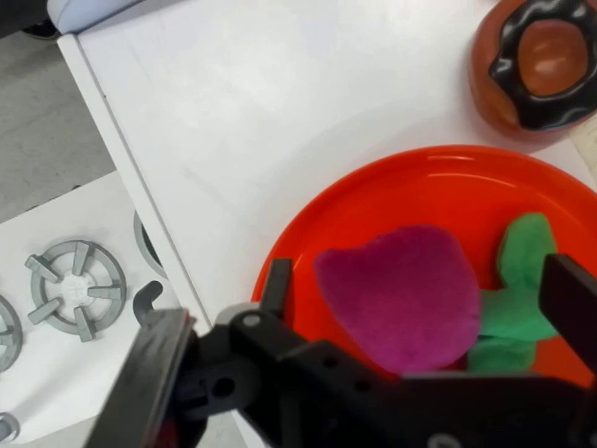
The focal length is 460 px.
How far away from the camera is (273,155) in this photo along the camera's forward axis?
0.219 meters

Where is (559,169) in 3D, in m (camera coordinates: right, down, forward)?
(0.109, -0.023, 0.182)

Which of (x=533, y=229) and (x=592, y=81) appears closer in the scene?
(x=592, y=81)

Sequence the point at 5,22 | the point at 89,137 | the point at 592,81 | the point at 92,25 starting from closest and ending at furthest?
the point at 592,81 → the point at 92,25 → the point at 5,22 → the point at 89,137

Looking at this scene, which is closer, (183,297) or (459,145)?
(459,145)

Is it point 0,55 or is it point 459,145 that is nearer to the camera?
point 459,145

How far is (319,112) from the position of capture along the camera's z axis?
21.4 centimetres

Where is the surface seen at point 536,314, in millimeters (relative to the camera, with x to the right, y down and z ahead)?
(103, 39, 190)

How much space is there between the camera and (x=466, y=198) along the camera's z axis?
20.4 cm

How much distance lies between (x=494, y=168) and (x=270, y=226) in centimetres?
10.6

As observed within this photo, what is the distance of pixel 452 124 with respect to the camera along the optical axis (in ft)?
0.672

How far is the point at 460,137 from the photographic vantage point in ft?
0.673

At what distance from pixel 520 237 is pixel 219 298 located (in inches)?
5.66

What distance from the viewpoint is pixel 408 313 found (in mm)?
174

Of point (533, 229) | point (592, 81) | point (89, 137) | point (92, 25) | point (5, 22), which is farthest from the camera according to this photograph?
point (89, 137)

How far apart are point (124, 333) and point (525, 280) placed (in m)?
0.583

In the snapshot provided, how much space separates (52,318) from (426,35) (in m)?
0.638

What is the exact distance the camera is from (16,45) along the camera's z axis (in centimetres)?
109.5

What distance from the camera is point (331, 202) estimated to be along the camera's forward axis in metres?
0.206

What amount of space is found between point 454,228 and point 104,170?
102.7 cm

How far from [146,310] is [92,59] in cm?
31.8

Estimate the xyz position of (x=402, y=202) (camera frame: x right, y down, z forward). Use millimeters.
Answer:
(48, -10, 209)

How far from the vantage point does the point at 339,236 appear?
214 millimetres
